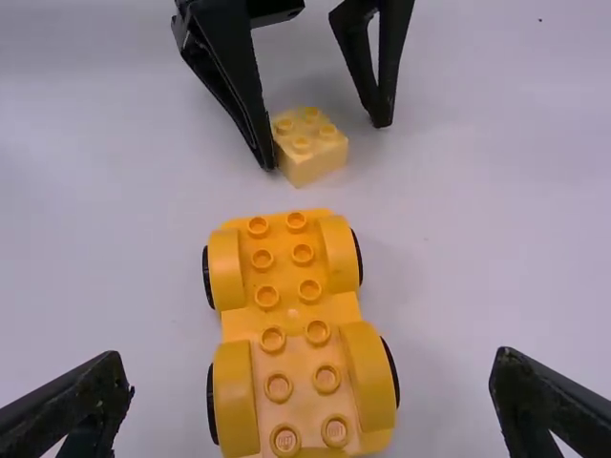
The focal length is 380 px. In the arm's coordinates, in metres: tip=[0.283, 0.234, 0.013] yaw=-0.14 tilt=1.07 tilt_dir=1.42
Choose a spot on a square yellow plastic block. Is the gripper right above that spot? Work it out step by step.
Square yellow plastic block: pixel (312, 145)
Where the gripper would land: (307, 397)
Error right in the picture ~ 0.002 m
Error up in the picture ~ 0.119 m
Picture right, in the arm's axes = (cos(yaw), sin(yaw)) = (cos(-0.14), sin(-0.14)) = (0.990, -0.140)
Picture up, in the arm's axes = (-sin(yaw), cos(yaw)) = (0.140, 0.990)
Move = error right * picture right + error up * picture up = 0.002 * (0.990, -0.140) + 0.119 * (0.140, 0.990) = (0.019, 0.118) m
Goal = tip + move = (0.283, 0.234) + (0.019, 0.118) = (0.302, 0.352) m
Distance to move = sqrt(0.019**2 + 0.118**2) = 0.120 m
Lined up (within 0.02 m)? 0.120 >= 0.02, so no
